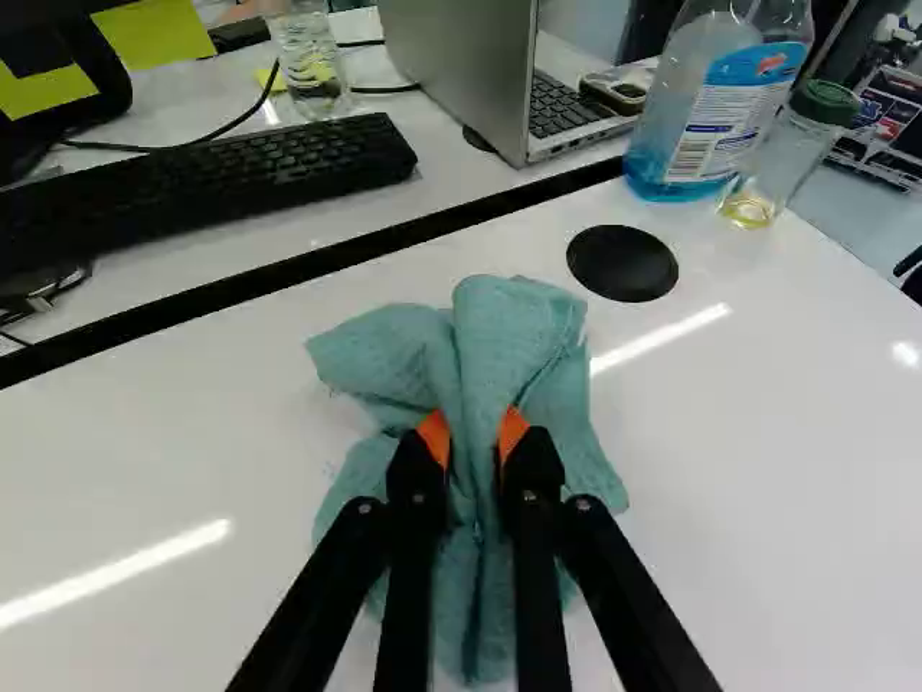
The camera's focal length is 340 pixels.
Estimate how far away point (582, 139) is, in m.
0.347
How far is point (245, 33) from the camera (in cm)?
54.7
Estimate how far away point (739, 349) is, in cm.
24.4
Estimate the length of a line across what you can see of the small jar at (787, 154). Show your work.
Physical span ~ 4.3 cm
Edges: (766, 138), (811, 172)
Span in the image = sqrt((811 - 766)**2 + (172 - 138)**2) = 56 px
